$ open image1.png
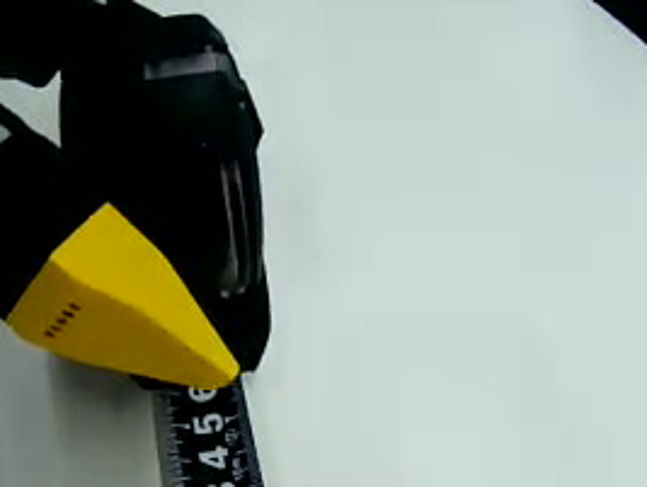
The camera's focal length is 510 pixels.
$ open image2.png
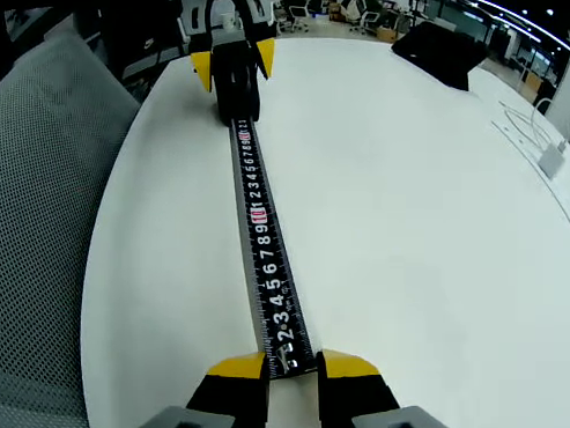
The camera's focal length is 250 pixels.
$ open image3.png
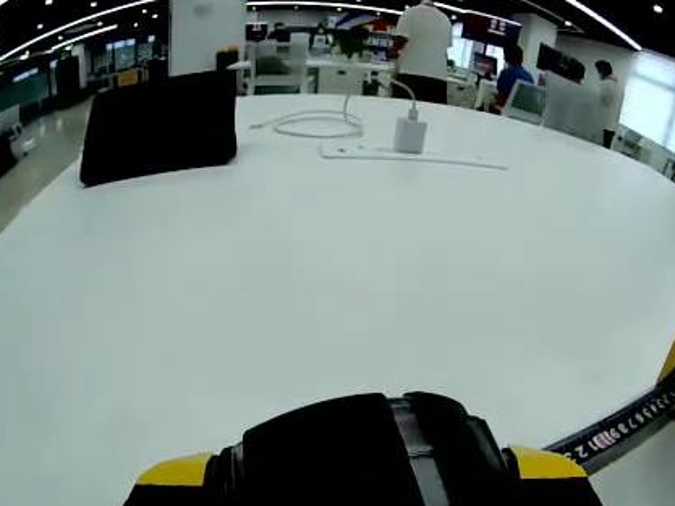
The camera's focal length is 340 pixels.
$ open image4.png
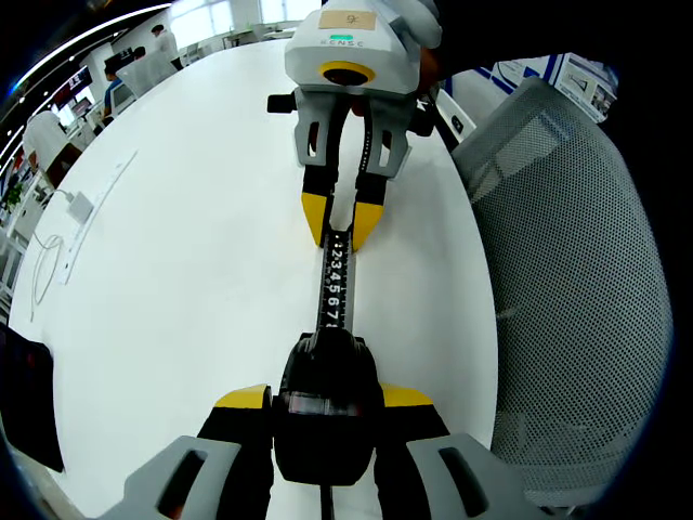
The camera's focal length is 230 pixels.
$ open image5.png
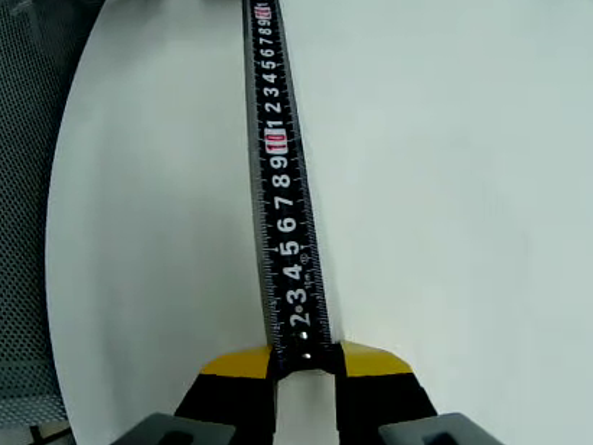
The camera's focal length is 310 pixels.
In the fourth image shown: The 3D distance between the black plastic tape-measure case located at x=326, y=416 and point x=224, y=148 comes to 340 mm.
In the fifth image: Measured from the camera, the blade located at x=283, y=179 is 132 mm away.
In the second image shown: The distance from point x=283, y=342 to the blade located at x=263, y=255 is 55 mm.
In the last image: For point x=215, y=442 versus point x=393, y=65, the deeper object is point x=393, y=65.
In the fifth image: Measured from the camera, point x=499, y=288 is 127 mm away.
